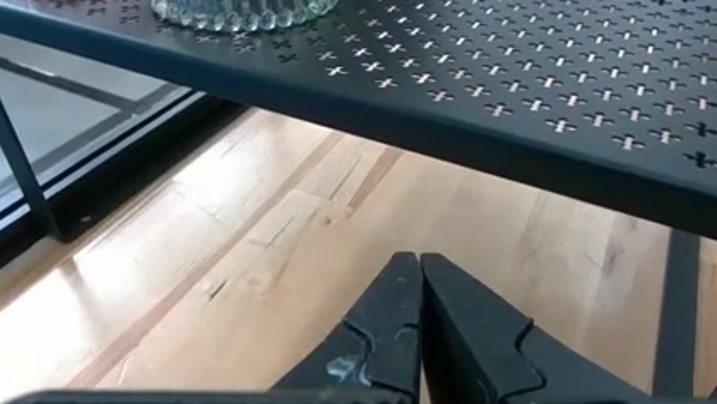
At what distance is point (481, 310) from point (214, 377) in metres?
0.185

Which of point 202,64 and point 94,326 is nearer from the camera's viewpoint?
point 202,64

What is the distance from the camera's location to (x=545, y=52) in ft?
0.541

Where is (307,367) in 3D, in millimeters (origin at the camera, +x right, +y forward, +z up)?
(-6, 65, -19)

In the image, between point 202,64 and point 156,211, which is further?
point 156,211

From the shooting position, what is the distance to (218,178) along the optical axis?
0.343m

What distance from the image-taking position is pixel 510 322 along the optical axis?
75 mm

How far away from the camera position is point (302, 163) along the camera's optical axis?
354 millimetres

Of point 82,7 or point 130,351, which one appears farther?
point 130,351

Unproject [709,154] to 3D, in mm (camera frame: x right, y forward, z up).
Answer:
(80, 124, 11)

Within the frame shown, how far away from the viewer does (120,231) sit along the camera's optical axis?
1.002ft

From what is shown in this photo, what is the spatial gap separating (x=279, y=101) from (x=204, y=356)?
0.137 metres

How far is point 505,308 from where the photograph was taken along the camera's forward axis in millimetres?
79

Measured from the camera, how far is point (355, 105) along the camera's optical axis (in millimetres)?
146

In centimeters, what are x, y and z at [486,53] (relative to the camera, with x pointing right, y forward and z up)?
(3.8, 16.4, 4.4)

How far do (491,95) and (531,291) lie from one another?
15.3cm

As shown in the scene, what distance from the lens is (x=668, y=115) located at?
5.42 inches

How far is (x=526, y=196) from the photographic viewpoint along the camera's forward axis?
328mm

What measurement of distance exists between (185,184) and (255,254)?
7.9 cm

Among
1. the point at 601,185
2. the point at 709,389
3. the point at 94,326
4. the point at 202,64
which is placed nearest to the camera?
the point at 601,185

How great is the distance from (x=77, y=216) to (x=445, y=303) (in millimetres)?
279

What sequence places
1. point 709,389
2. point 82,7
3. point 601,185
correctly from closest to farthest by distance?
point 601,185
point 82,7
point 709,389

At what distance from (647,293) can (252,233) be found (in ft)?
0.671
